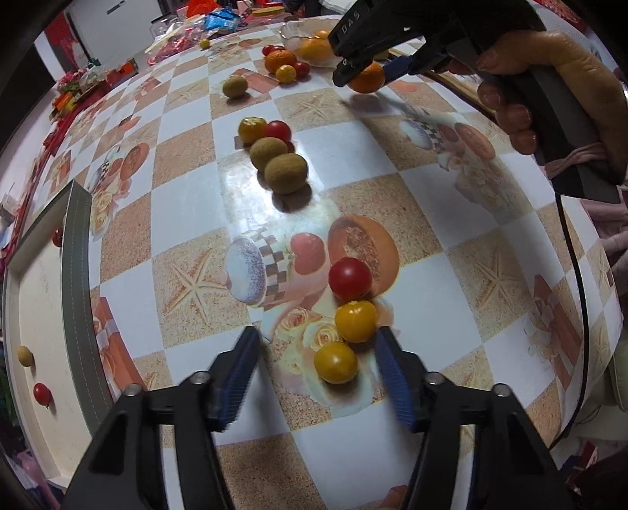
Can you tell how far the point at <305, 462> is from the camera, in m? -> It's roughly 0.105m from the lens.
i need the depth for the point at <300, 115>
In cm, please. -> Looks like 18.5cm.
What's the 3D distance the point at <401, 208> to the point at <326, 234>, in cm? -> About 5.5cm apart.
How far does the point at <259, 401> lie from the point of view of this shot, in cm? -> 11.8cm from the camera.
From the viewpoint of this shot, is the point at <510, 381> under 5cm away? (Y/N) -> N
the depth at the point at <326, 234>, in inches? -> Looks like 5.8in.
